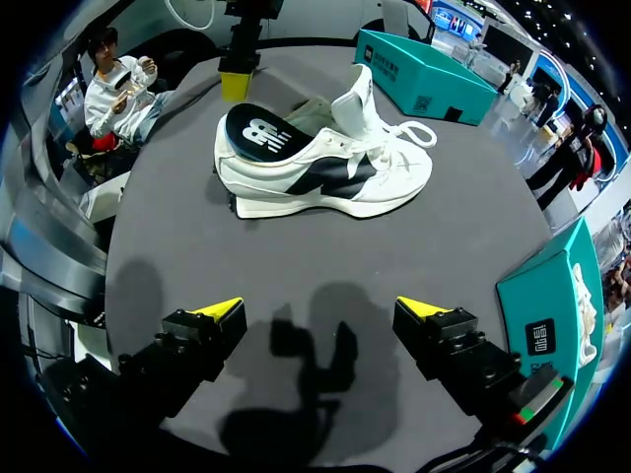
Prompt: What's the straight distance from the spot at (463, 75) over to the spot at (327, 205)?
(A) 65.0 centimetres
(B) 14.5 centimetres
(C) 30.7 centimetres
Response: A

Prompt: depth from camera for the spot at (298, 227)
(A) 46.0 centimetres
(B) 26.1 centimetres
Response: B

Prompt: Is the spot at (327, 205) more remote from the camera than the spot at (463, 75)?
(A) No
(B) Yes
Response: A

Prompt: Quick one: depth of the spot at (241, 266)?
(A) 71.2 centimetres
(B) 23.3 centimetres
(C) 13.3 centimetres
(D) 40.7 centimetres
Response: B

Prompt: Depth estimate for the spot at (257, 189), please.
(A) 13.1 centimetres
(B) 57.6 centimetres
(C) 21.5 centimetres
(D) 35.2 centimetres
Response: C

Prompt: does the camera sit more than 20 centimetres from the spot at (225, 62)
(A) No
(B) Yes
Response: A

